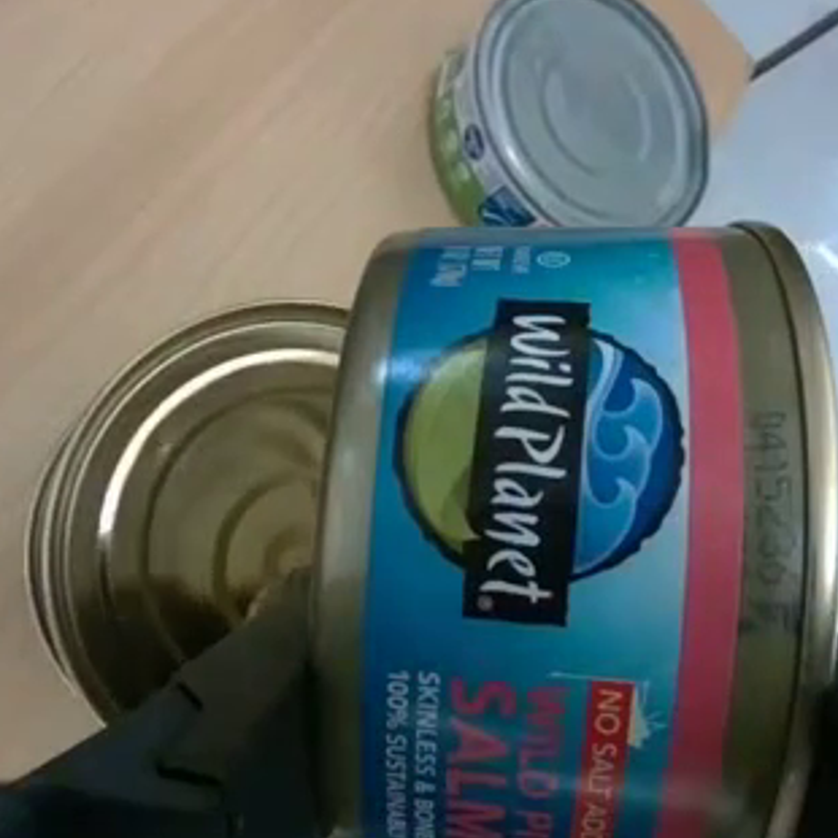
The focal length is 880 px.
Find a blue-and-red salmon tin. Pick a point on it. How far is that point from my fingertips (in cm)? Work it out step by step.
Where the fingertips would meet: at (508, 616), depth ~ 11.0 cm
Blue-and-red salmon tin: at (569, 552), depth ~ 7.3 cm
Ahead = object depth - fingertip depth = 7.3 - 11.0 = -3.7 cm
Right of the fingertips ~ 0.2 cm
Down from the fingertips ~ -1.2 cm
Straight-line distance = sqrt(ahead**2 + right**2 + down**2) = sqrt((-3.7)**2 + 0.2**2 + (-1.2)**2) = 3.9 cm
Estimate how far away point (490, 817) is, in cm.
7.8
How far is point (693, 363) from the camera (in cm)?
7.7
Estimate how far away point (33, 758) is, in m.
0.194
